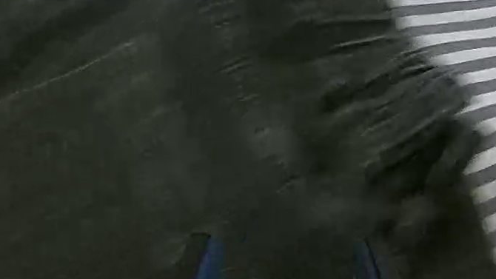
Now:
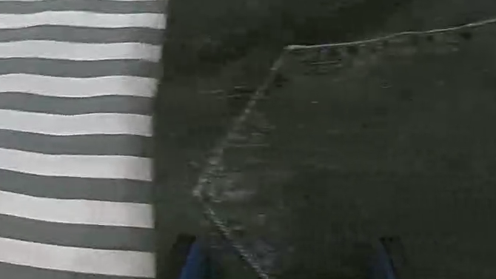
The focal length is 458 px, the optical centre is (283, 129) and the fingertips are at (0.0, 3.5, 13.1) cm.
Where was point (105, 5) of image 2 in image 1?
out of view
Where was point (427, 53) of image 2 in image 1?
[34, 103]
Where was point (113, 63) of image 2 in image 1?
out of view
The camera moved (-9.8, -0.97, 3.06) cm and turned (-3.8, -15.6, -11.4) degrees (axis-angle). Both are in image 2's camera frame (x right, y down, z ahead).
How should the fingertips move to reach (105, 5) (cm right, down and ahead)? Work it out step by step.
Same point in image 1: out of view, so can't triangulate
Estimated depth ≈ 18.4 cm
Right of the camera ≈ -7.8 cm
Down from the camera ≈ -5.4 cm
Offset = (right, down, depth) − fingertips = (-7.8, -5.4, 18.4) − (0.0, 3.5, 13.1) = (-7.8, -8.9, 5.3) cm
Is that point where the fingertips would close? no
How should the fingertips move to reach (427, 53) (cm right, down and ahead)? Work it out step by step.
Same point in image 1: (34, 103)
Lens distortion: too large to triangulate
Estimated depth ≈ 16.4 cm
Right of the camera ≈ 5.4 cm
Down from the camera ≈ -2.9 cm
Offset = (right, down, depth) − fingertips = (5.4, -2.9, 16.4) − (0.0, 3.5, 13.1) = (5.4, -6.4, 3.3) cm
Is that point where the fingertips would close? no
